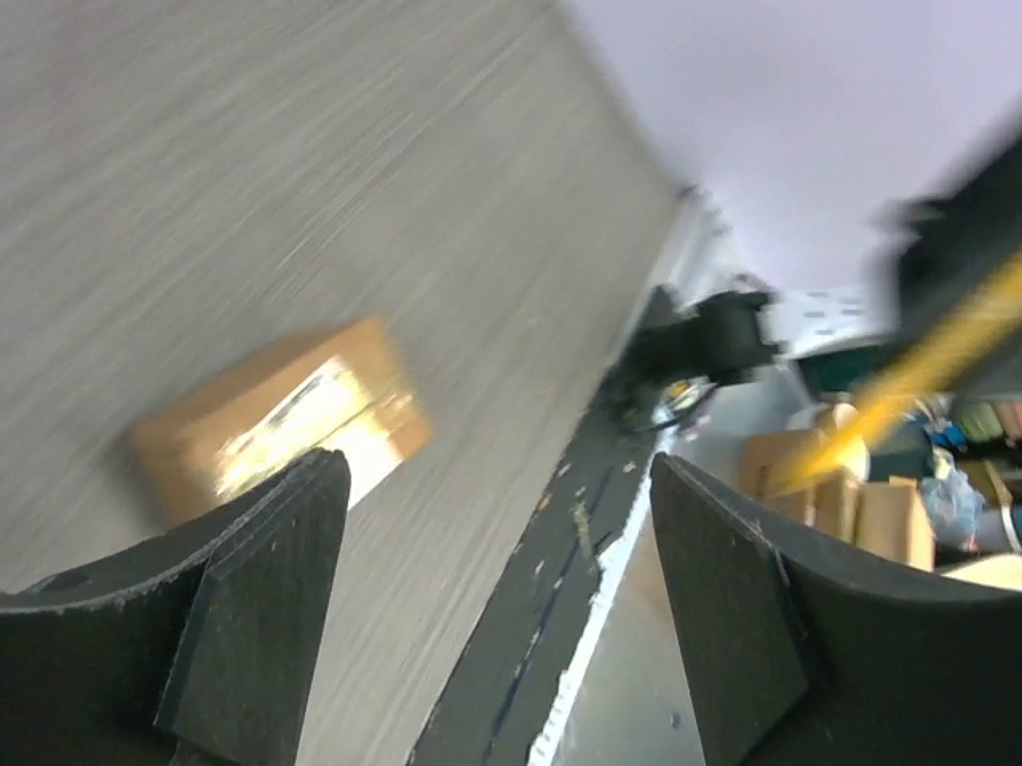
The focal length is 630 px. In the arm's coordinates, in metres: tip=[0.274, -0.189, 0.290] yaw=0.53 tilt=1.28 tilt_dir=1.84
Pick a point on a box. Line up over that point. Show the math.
Box: at (331, 390)
Spot straight below the gripper: (175, 529)
Offset right in the picture: about 0.039 m
Offset up in the picture: about 0.067 m
Picture right, in the arm's axes = (cos(yaw), sin(yaw)) = (cos(0.53), sin(0.53)) = (0.863, 0.506)
Picture up, in the arm's axes = (-sin(yaw), cos(yaw)) = (-0.506, 0.863)
Move = offset right * picture right + offset up * picture up = 0.039 * (0.863, 0.506) + 0.067 * (-0.506, 0.863) = (0.000, 0.078) m
Target = tip + move = (0.274, -0.189) + (0.000, 0.078) = (0.274, -0.111) m
Length of the move = sqrt(0.000^2 + 0.078^2) = 0.078 m
Lined up before moving (within 0.02 m)? 0.078 >= 0.02, so no
